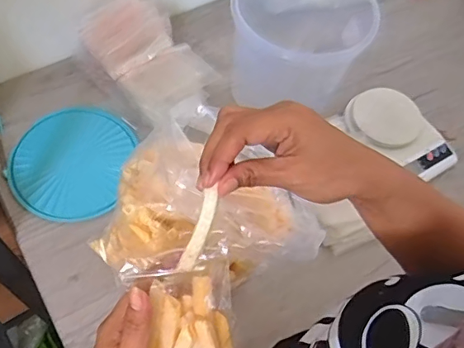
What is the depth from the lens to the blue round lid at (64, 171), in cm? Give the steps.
Edge pixels: (7, 160), (128, 159)
True size across the view ≈ 19.2 cm
Apparent size = sqrt((128 - 7)^2 + (160 - 159)^2) = 121 px
Focal length ≈ 460 px
Depth = focal length * true size / apparent size = 460 * 19.2 / 121 = 73.0 cm
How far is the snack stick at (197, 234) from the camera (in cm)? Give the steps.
Edge pixels: (216, 185), (184, 271)
True size across the view ≈ 6.8 cm
Apparent size = sqrt((216 - 184)^2 + (271 - 185)^2) = 92 px
Depth = focal length * true size / apparent size = 460 * 6.8 / 92 = 34.0 cm
